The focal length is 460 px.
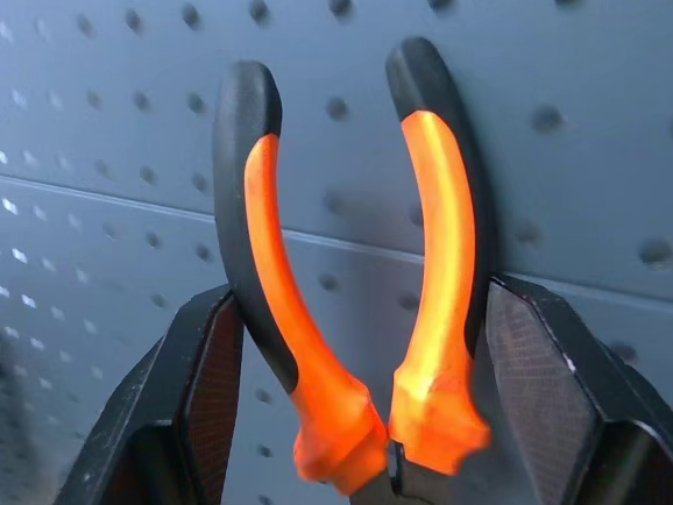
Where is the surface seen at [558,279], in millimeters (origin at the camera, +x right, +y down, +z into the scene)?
(51, 6, 107)

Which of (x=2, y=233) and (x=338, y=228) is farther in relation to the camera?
(x=2, y=233)

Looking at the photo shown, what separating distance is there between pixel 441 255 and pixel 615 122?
1.73 inches

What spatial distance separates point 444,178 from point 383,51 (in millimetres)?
37

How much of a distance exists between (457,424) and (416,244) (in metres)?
0.045

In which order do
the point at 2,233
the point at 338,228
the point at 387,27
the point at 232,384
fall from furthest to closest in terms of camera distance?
the point at 2,233
the point at 338,228
the point at 387,27
the point at 232,384

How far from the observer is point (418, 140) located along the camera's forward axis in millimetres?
96

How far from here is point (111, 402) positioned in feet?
0.213

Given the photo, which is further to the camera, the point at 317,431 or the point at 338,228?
the point at 338,228

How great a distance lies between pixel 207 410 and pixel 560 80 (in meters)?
0.092

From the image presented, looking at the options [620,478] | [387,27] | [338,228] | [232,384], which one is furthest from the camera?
[338,228]

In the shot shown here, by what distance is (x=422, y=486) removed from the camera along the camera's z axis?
9.4cm

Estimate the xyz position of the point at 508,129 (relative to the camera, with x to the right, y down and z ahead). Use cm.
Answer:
(3.8, -2.7, 10.2)

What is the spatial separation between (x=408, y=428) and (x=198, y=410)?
0.144 ft

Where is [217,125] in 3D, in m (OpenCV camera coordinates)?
(-0.024, -0.025, 0.090)

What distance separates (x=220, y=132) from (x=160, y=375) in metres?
0.046

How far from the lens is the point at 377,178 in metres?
0.118

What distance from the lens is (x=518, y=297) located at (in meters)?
0.086

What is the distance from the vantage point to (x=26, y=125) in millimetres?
167

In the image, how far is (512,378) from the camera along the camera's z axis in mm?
88

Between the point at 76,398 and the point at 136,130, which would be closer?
the point at 136,130

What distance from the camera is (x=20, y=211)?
18.5 cm

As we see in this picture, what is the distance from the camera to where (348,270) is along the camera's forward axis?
0.426 feet
